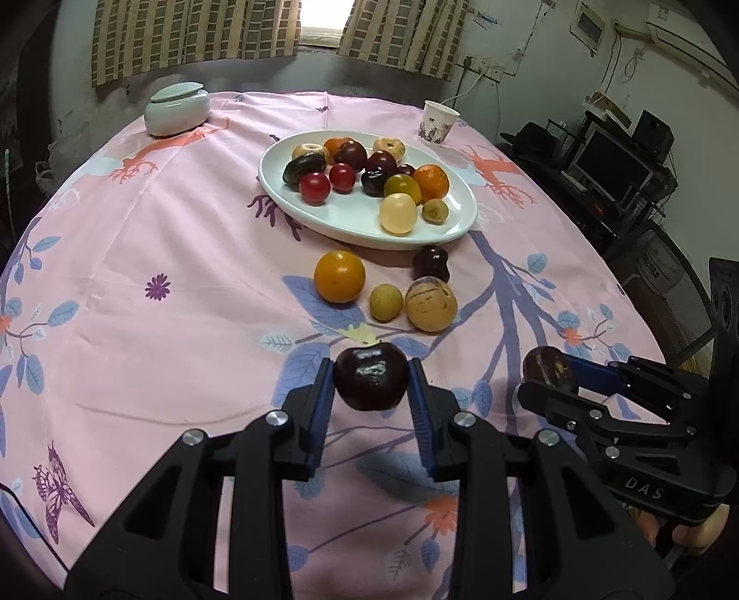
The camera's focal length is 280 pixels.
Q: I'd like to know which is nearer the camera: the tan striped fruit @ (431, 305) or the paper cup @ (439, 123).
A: The tan striped fruit is closer.
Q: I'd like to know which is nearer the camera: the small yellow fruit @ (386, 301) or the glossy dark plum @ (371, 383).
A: The glossy dark plum is closer.
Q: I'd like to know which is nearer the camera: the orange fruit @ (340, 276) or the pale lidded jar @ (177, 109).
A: The orange fruit is closer.
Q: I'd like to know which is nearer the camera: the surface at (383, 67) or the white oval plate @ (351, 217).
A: The white oval plate @ (351, 217) is closer.
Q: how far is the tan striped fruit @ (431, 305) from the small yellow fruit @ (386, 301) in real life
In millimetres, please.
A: Around 33 mm, point to point.
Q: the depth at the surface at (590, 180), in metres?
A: Looks like 1.086 m.
